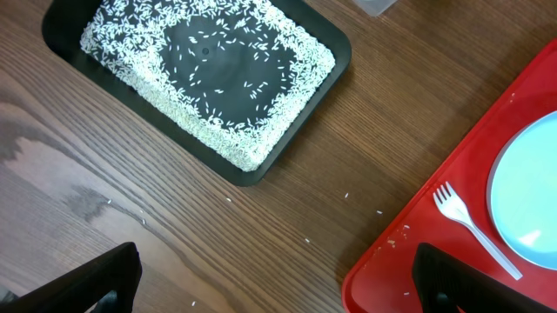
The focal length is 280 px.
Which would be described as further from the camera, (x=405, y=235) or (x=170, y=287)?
(x=170, y=287)

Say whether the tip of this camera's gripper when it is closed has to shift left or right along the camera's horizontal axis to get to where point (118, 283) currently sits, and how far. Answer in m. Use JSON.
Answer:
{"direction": "left", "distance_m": 0.046}

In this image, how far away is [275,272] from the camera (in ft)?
1.144

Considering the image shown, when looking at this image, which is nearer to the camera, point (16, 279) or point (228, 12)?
point (228, 12)

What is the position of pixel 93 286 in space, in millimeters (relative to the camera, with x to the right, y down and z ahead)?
(-48, 33, 72)

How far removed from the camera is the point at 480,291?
0.065 meters

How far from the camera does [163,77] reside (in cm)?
31.6

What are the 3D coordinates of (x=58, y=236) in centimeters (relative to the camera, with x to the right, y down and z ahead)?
(-27.6, 10.0, 35.0)

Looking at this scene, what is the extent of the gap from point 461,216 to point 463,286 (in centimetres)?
30.6

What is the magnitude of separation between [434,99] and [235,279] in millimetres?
318

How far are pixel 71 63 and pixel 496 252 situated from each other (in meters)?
0.529

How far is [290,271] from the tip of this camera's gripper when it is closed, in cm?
27.5

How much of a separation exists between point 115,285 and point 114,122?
0.976ft

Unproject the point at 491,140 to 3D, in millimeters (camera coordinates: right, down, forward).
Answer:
(240, -19, 316)

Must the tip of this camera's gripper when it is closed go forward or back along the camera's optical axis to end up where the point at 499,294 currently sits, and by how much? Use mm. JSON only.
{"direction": "back", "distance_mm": 34}

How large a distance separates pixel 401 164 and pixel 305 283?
18.6 centimetres

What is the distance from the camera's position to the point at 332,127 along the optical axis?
0.322m

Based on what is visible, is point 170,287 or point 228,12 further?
point 170,287

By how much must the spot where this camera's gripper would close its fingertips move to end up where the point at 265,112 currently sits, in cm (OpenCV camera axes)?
(-1.4, -8.4, 22.3)

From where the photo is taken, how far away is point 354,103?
0.318 meters

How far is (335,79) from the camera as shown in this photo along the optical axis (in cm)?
30.5

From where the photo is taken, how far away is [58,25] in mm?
291

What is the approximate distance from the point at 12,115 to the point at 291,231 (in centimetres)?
35.9

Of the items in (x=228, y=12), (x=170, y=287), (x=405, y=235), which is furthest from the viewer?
(x=170, y=287)

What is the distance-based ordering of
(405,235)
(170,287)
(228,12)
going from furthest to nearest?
(170,287), (405,235), (228,12)

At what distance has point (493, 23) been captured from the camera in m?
0.302

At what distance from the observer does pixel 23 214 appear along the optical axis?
347 millimetres
